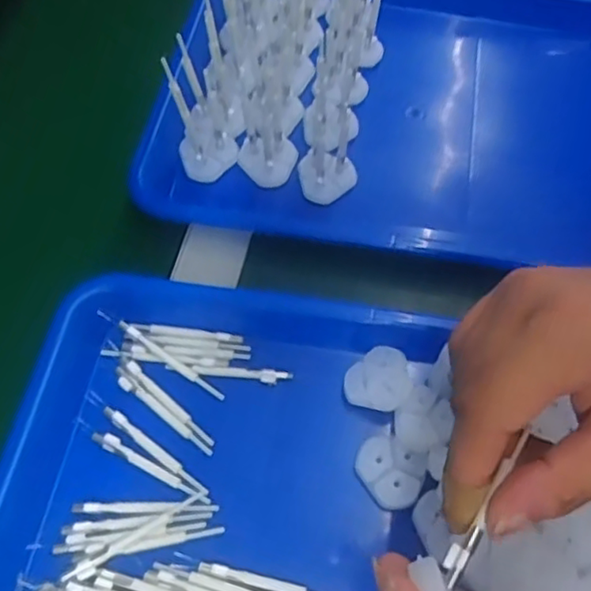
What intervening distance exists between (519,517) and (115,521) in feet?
0.663

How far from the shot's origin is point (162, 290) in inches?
14.25

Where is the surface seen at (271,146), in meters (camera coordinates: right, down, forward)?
(-0.015, -0.095, 0.402)

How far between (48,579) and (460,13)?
453 mm

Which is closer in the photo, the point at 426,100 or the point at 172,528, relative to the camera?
the point at 172,528

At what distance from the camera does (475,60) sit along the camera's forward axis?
0.464 m

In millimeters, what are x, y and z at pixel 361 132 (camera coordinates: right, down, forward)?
(45, -111, 424)

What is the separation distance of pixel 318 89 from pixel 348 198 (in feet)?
0.266

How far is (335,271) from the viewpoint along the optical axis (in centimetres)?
40.2

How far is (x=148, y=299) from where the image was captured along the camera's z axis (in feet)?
1.192

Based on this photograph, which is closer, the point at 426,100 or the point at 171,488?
the point at 171,488

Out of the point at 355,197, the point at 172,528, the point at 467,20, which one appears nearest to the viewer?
the point at 172,528

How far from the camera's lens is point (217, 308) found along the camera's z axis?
1.191 feet

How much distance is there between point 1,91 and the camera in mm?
848

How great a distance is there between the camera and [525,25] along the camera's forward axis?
0.469 meters

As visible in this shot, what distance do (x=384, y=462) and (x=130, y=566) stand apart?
5.18 inches

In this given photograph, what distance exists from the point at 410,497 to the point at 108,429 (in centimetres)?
16.0

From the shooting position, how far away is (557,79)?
464 mm

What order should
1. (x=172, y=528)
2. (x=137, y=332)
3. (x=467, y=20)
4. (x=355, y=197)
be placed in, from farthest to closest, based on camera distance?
(x=467, y=20), (x=355, y=197), (x=137, y=332), (x=172, y=528)

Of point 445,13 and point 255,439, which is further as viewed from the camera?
point 445,13

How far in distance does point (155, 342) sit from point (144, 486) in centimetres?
7.7

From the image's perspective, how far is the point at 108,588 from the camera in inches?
12.38

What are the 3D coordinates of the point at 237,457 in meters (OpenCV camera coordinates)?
(-0.029, 0.085, 0.341)
